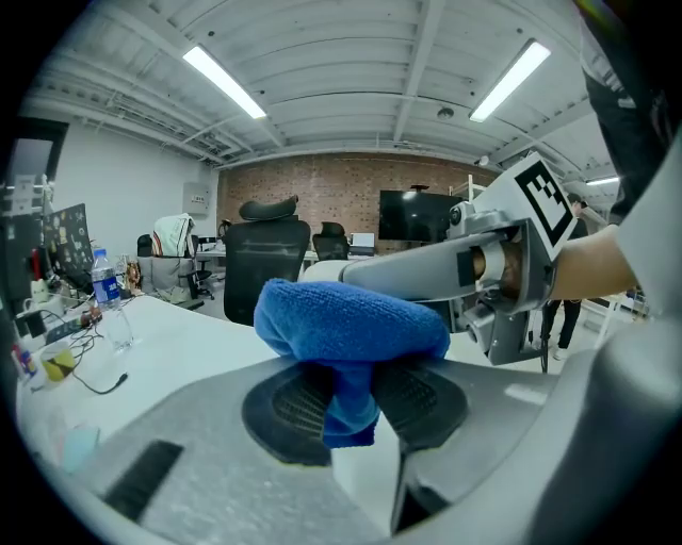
Measured from the camera, the surface at <237, 183> sits behind the blue cloth at <351, 326> by 2.63 meters.
The camera is separated from the surface at <322, 317> by 0.08 meters.
In this image, the depth of the surface at <348, 194> is roughly 2.62 meters.
In this image, the depth of the surface at <428, 233> is roughly 2.23 meters.
The vector from the blue cloth at <351, 326> to the surface at <348, 194> has a length of 2.87 meters.
Along the camera's viewing axis, the surface at <239, 270> is 0.77 meters out.
The scene depth at the surface at <445, 136> is 2.05 meters.
The photo places the surface at <426, 148> at a depth of 2.26 meters.
